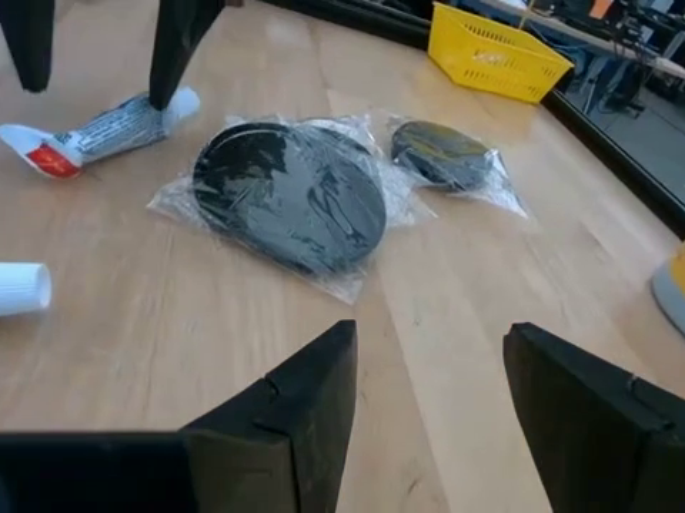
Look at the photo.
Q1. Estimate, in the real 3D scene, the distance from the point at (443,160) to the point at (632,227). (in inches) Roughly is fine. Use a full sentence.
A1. The vector from the point at (443,160) to the point at (632,227) has a length of 7 inches.

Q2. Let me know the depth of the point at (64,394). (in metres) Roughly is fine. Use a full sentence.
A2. Measured from the camera, the point at (64,394) is 0.15 metres away.

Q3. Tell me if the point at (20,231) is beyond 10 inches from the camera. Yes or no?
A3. No

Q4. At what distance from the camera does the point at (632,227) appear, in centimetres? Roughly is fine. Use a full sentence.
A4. The point at (632,227) lies at roughly 37 centimetres from the camera.

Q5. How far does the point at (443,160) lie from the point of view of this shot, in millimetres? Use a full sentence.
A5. The camera is separated from the point at (443,160) by 327 millimetres.

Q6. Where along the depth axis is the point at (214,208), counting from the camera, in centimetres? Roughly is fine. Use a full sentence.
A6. Seen from the camera, the point at (214,208) lies at a depth of 22 centimetres.

